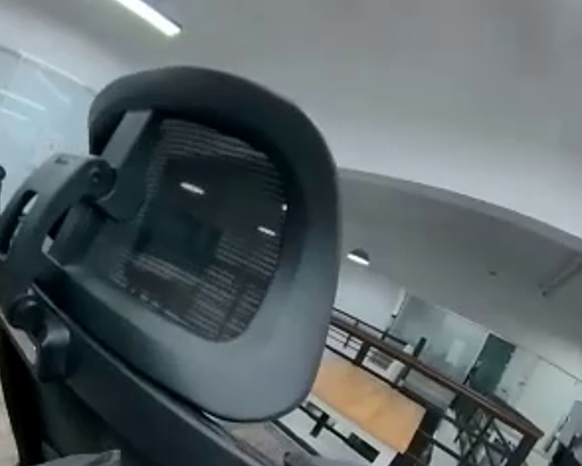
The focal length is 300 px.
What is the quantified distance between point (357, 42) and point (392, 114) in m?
1.020

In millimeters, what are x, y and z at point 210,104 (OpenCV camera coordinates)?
(-47, -84, 187)

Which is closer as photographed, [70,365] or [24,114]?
[70,365]

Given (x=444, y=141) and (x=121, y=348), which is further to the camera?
(x=444, y=141)

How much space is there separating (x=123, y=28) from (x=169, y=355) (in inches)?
168.69

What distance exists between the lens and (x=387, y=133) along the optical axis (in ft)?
8.381

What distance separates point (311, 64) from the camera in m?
3.279

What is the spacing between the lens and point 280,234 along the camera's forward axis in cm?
18.4

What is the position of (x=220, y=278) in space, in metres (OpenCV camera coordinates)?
(-0.043, 0.028, 0.183)

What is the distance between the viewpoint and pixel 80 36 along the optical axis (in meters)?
2.653

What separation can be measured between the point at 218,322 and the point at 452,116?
2.741 meters

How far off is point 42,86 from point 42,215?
146.52 inches

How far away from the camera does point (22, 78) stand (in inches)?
88.63

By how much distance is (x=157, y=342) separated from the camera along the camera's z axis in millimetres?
153

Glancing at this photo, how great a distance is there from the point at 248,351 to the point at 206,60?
14.555 feet

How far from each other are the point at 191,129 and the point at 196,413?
0.184 m

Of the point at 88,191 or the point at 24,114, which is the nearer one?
the point at 88,191

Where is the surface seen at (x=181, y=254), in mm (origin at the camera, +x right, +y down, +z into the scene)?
(-72, 13, 189)

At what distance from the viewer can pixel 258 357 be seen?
0.159 metres

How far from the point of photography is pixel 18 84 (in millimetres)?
2231

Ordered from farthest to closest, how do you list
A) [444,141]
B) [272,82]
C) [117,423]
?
1. [272,82]
2. [444,141]
3. [117,423]

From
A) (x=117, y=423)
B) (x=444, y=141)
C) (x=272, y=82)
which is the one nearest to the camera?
(x=117, y=423)

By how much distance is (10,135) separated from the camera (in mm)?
2273
